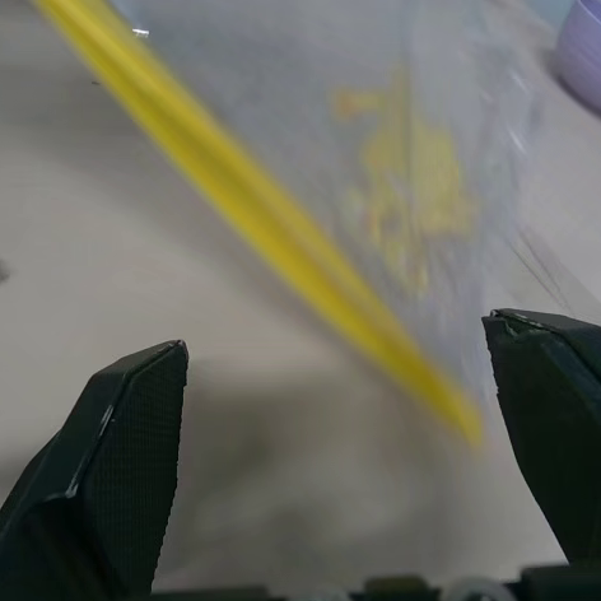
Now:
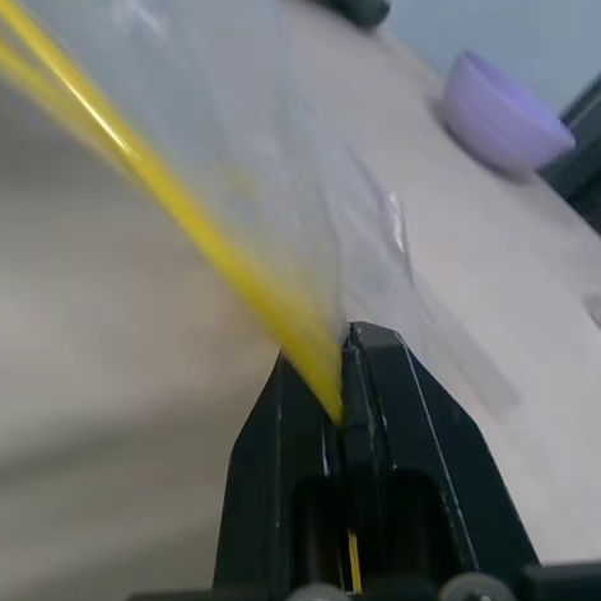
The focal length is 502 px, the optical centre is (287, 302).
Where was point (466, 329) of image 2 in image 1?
[578, 274]
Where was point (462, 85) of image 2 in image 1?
[579, 34]
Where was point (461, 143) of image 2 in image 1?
[576, 95]
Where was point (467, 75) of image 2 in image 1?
[585, 22]
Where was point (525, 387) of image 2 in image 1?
out of view
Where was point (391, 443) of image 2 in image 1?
on the gripper
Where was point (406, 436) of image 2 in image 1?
on the gripper
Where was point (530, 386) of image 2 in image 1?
out of view
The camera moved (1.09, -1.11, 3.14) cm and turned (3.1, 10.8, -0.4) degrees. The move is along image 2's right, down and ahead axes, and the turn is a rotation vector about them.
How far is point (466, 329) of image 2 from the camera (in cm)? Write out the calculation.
In image 1: (578, 274)
Lens distortion: small
With the camera's turn undone = (578, 274) rotated by (-3.1, -10.8, 0.4) degrees = (463, 304)
Parallax in y = 304 − 329 = -25 px
Pixels from centre = 304 − 302 = 2 px
Depth = (focal length × move down − pixels from centre × move ahead) ÷ parallax = (502 × (-1.11) − 2 × 3.14) ÷ (-25) = (-557.22 − 6.28) ÷ (-25) = -563.5 ÷ (-25) = 22.5 cm
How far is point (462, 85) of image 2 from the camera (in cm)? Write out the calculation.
In image 1: (579, 34)
Lens distortion: small
With the camera's turn undone = (579, 34) rotated by (-3.1, -10.8, 0.4) degrees = (460, 90)
Parallax in y = 90 − 85 = 5 px, too small to triangulate
Estimated depth ≈ 41.1 cm
